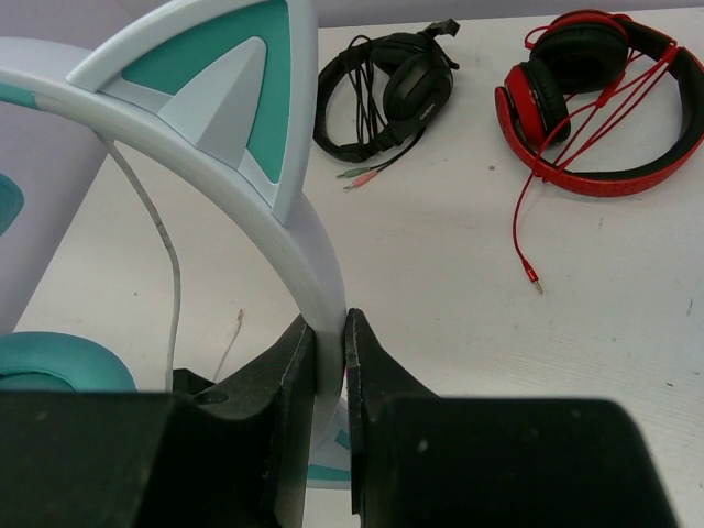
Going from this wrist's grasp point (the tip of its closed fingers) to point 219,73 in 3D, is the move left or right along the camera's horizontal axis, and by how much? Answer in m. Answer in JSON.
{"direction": "left", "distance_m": 0.021}

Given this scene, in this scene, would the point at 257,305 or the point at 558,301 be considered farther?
the point at 257,305

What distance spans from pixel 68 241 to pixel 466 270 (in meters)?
0.701

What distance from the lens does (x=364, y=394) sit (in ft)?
0.256

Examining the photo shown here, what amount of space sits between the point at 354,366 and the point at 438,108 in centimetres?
47.2

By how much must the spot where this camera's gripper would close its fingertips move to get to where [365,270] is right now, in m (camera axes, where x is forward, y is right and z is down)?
(0.351, 0.022, -0.017)

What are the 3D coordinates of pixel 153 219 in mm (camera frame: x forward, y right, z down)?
(681, -316, -81)

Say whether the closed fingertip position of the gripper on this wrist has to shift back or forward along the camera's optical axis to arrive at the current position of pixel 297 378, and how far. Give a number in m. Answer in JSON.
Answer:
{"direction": "back", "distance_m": 0.062}

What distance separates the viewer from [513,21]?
1.765 feet

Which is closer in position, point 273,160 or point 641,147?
point 273,160

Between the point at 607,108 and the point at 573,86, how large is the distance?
4.2cm

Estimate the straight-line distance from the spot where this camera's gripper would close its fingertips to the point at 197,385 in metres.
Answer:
0.281

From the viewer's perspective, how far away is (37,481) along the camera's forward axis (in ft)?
0.100

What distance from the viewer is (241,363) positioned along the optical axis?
524mm

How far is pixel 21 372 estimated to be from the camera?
170 mm

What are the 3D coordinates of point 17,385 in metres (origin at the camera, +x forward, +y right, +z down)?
(0.163, -0.128, 0.044)

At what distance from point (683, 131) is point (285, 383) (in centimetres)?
46.3

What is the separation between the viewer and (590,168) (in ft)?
1.418

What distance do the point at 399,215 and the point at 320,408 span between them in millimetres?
394

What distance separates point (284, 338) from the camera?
11.3 cm

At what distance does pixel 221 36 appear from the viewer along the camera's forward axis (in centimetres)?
8.7

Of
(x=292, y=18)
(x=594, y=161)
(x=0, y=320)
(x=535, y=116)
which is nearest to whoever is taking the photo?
(x=292, y=18)

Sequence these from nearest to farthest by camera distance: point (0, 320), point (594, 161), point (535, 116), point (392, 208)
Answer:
point (535, 116) → point (594, 161) → point (392, 208) → point (0, 320)

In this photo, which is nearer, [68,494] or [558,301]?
[68,494]

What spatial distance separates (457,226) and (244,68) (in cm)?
40.8

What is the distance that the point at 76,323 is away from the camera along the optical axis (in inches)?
26.57

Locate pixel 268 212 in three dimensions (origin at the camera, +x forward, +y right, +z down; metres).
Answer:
(0.104, -0.020, -0.014)
